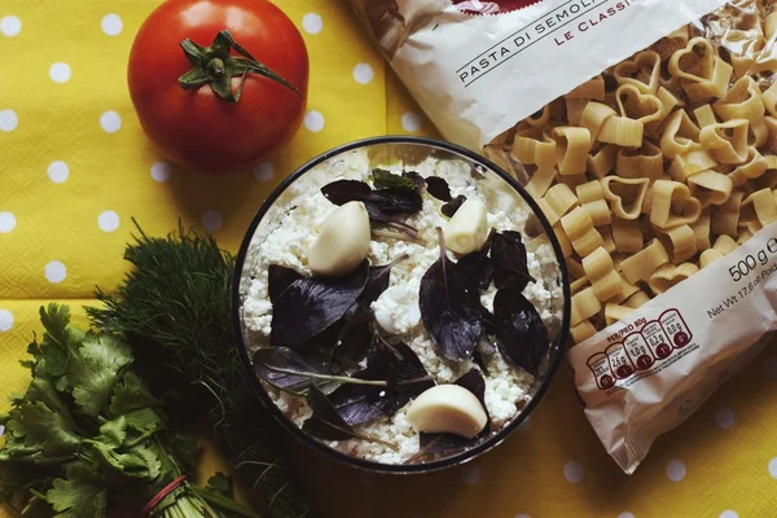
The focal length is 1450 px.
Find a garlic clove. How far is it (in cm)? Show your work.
Location: (448, 412)
Edge pixels: (409, 408), (487, 416)
Apparent size = sqrt((487 - 409)^2 + (416 - 408)^2) = 78 px
True size: about 2.9 cm
Distance from the camera = focal length * true size / apparent size = 1450 * 2.9 / 78 = 53.9 cm
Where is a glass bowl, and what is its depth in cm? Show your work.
Location: (405, 157)
Edge pixels: (266, 201), (558, 361)
Apparent size = sqrt((558 - 266)^2 + (361 - 201)^2) = 333 px
True size: about 13.5 cm
Distance from the camera = focal length * true size / apparent size = 1450 * 13.5 / 333 = 58.8 cm
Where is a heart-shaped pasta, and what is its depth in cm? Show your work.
Location: (701, 70)
Edge pixels: (684, 48), (721, 96)
Apparent size = sqrt((721 - 684)^2 + (96 - 48)^2) = 61 px
True size: about 2.5 cm
Distance from the camera = focal length * true size / apparent size = 1450 * 2.5 / 61 = 59.4 cm
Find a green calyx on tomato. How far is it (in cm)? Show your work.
Location: (224, 67)
Edge pixels: (184, 53), (302, 93)
Apparent size = sqrt((302 - 184)^2 + (93 - 53)^2) = 125 px
True size: about 5.0 cm
Distance from the camera = focal length * true size / apparent size = 1450 * 5.0 / 125 = 58.0 cm
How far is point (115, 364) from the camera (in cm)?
58.4
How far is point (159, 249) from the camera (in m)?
0.606
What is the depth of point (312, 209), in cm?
57.1
